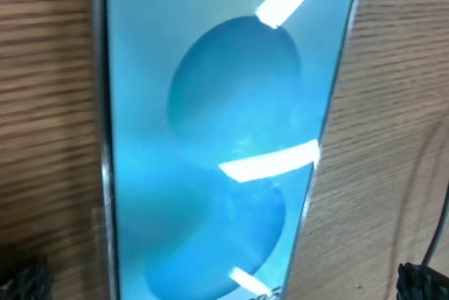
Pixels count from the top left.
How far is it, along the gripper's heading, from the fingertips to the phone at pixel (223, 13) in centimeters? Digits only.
1.8
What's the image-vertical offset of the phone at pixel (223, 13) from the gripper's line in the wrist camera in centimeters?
up: 6.2
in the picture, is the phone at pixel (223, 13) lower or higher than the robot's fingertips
higher
